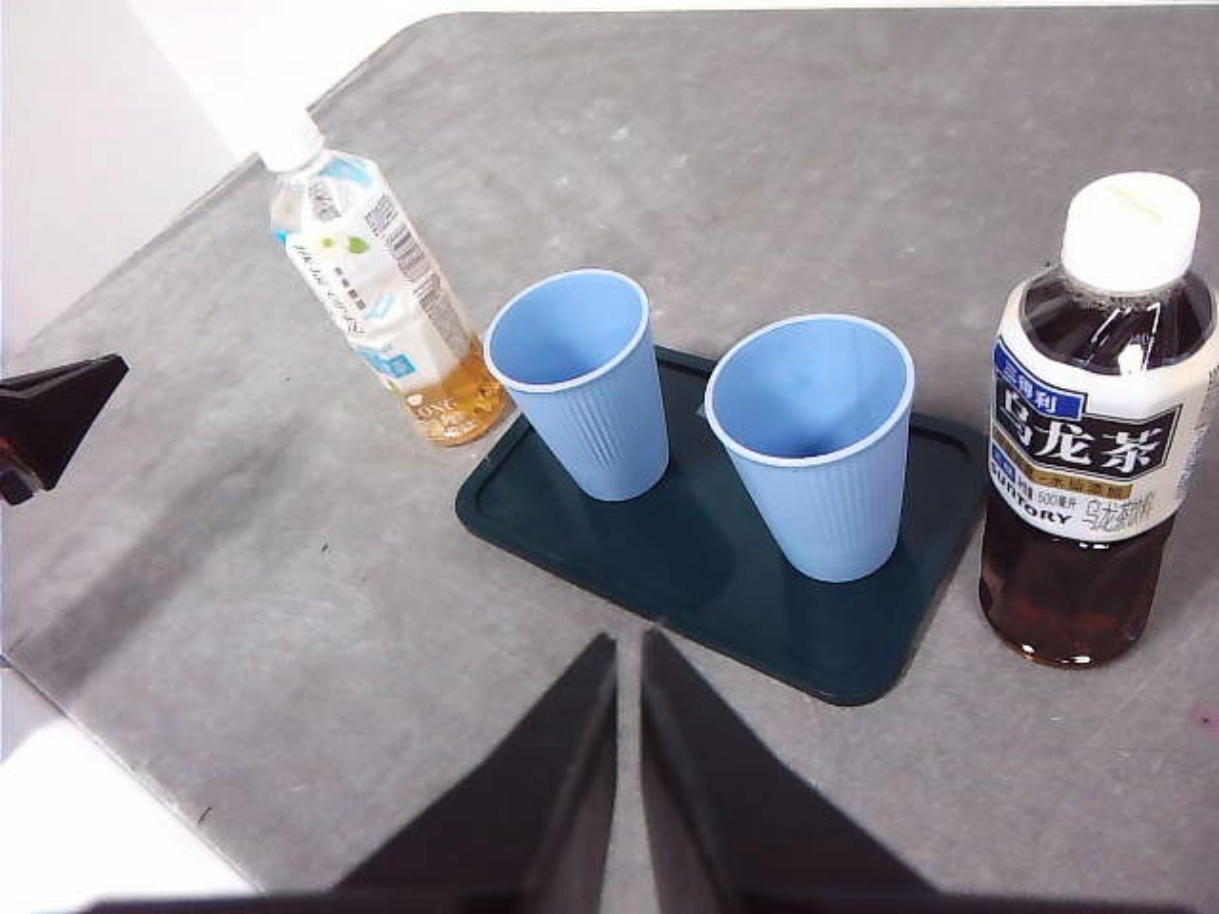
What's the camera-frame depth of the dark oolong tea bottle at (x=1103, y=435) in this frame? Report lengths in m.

The camera sees the dark oolong tea bottle at (x=1103, y=435) at a depth of 0.246 metres.

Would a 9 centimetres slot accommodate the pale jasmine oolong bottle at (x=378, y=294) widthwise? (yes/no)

yes

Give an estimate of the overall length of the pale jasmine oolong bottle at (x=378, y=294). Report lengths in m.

The overall length of the pale jasmine oolong bottle at (x=378, y=294) works out to 0.205 metres.

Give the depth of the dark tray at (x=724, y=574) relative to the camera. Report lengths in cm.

The dark tray at (x=724, y=574) is at a depth of 42.2 centimetres.

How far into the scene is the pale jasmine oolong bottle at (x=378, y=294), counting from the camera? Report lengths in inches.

The camera sees the pale jasmine oolong bottle at (x=378, y=294) at a depth of 17.7 inches.

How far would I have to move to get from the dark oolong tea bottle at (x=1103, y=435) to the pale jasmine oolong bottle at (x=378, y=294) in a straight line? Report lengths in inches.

distance from the dark oolong tea bottle at (x=1103, y=435) to the pale jasmine oolong bottle at (x=378, y=294) is roughly 13.5 inches

